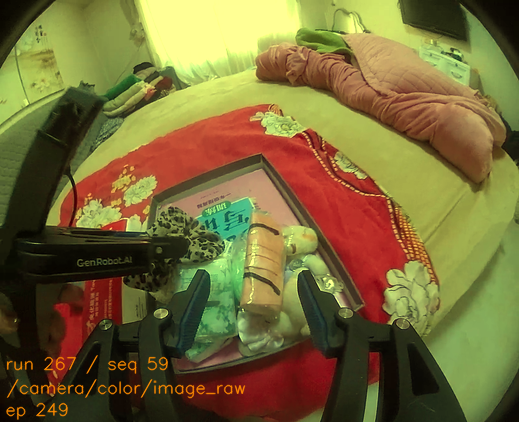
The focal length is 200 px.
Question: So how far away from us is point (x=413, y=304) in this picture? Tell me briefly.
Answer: It's 6.6 inches away.

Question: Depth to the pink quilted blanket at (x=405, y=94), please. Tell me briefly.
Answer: It's about 13.2 inches away.

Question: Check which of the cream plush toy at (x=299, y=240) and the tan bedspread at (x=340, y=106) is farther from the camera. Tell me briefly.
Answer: The tan bedspread.

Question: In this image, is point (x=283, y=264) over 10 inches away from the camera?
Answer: nope

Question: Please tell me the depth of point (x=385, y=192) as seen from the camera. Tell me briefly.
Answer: It's about 10.1 inches away.

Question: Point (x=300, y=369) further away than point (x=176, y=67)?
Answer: nope

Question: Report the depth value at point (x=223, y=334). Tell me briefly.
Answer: Around 6.3 inches.

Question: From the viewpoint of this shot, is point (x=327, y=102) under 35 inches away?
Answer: yep

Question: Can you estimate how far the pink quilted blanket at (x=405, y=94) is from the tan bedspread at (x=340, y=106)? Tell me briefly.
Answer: It's about 9.7 inches.

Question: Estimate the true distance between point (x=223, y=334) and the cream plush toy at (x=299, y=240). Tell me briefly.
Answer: That's roughly 4.8 inches.

